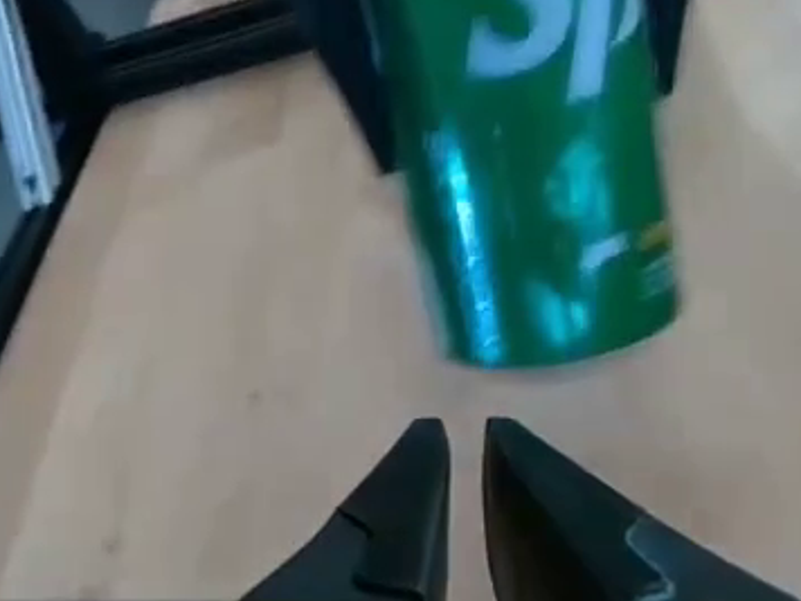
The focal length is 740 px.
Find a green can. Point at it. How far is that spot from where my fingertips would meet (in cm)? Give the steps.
Where the fingertips would meet: at (471, 463), depth ~ 10.9 cm
Green can: at (509, 14), depth ~ 14.6 cm
Forward = object depth - fingertip depth = 14.6 - 10.9 = 3.7 cm
Right of the fingertips ~ 1.1 cm
Down from the fingertips ~ -8.3 cm
Distance = sqrt(forward**2 + right**2 + down**2) = sqrt(3.7**2 + 1.1**2 + (-8.3)**2) = 9.2 cm
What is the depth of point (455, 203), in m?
0.17
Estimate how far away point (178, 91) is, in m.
0.52
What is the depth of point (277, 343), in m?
0.32
